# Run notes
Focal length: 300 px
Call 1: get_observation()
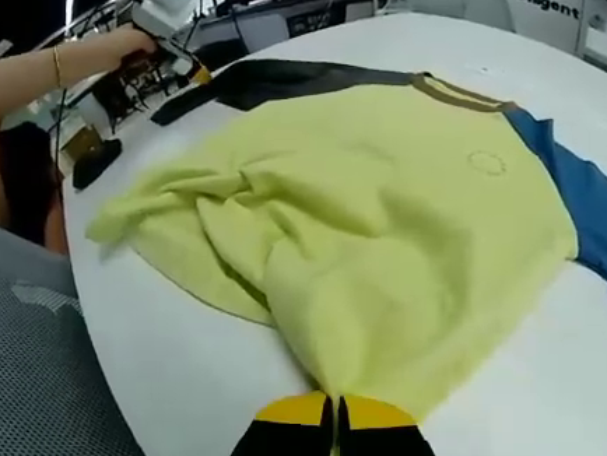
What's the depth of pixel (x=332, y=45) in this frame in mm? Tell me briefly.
Maybe 522 mm.
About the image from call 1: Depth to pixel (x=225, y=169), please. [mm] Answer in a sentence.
The camera is 235 mm from pixel (x=225, y=169).
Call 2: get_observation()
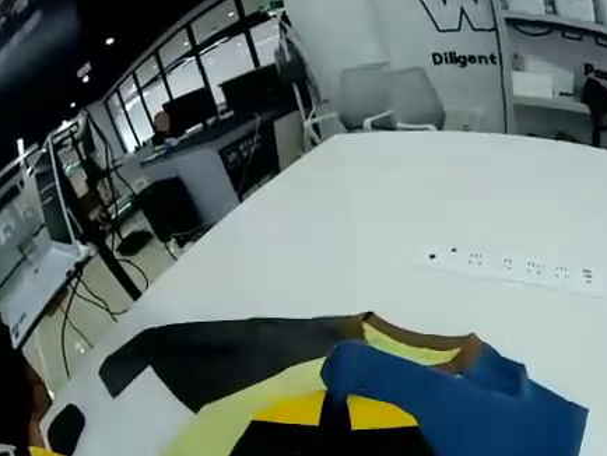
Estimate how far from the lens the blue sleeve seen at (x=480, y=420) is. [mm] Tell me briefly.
163 mm or so.
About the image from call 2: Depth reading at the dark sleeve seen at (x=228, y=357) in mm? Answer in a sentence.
The depth is 320 mm.
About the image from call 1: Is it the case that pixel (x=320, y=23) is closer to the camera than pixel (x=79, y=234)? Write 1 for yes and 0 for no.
0
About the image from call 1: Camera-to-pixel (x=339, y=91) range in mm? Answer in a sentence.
It's roughly 331 mm from the lens.
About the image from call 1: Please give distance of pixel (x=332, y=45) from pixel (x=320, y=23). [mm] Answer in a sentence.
I get 1779 mm.
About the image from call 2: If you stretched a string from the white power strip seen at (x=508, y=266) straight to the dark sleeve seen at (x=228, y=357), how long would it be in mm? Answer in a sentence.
The distance is about 370 mm.
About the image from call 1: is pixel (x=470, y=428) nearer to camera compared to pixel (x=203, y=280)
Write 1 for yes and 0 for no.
1
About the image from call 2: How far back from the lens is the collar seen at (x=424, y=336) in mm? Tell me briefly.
270 mm.
